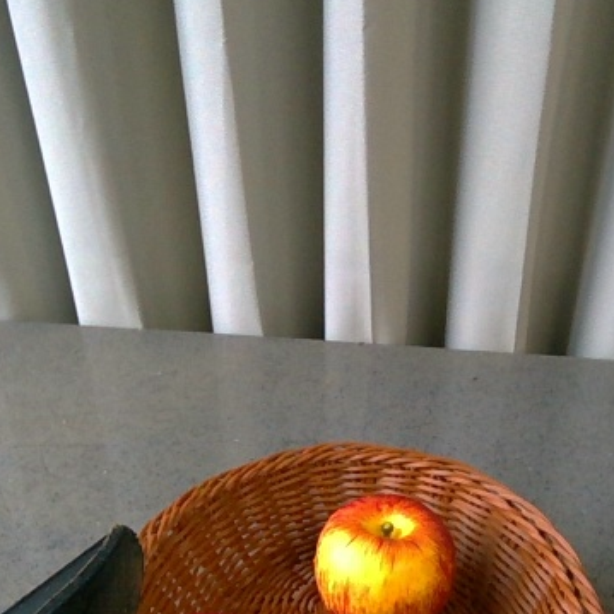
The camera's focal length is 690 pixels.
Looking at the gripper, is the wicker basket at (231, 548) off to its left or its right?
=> left
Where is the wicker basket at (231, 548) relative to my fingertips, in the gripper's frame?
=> left: 7.7 cm, then down: 20.2 cm, then forward: 22.9 cm
